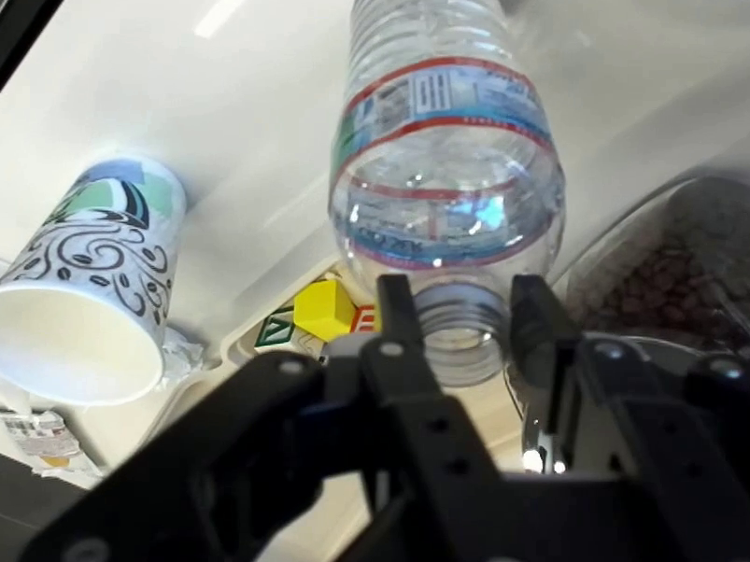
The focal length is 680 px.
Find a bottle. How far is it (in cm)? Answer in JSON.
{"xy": [445, 158], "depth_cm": 18.3}
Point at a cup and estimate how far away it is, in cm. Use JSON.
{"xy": [99, 259], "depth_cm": 30.3}
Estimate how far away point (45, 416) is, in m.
0.549
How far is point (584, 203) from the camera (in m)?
0.372
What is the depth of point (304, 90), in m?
0.340
